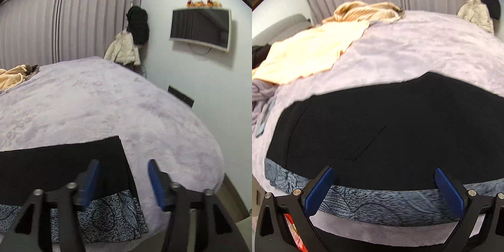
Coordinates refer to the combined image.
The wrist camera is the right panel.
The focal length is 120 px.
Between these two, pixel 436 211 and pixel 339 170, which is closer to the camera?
pixel 436 211

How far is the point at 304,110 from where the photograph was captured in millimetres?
200

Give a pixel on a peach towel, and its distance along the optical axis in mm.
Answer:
(305, 57), 349 mm

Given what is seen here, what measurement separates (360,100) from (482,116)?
0.18m

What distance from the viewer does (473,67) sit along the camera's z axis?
0.610ft

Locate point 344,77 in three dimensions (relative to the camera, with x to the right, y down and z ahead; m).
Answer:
(-0.072, -0.105, 0.236)

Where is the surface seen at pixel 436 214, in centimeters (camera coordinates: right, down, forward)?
(5.8, 8.9, 8.6)

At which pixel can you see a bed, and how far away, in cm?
[422, 50], 24.4 cm

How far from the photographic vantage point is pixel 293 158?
0.15 m

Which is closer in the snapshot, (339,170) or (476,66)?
(339,170)

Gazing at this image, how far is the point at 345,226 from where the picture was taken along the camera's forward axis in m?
0.10

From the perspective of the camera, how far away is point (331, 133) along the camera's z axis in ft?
0.50

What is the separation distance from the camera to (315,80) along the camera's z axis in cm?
26.2

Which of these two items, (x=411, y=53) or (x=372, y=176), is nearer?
(x=372, y=176)

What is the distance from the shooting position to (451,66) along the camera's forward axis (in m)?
0.20

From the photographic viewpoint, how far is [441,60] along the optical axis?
20.9 cm

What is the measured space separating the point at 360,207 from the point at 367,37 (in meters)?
0.45

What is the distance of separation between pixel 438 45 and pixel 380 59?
183mm

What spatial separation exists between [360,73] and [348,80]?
0.03m
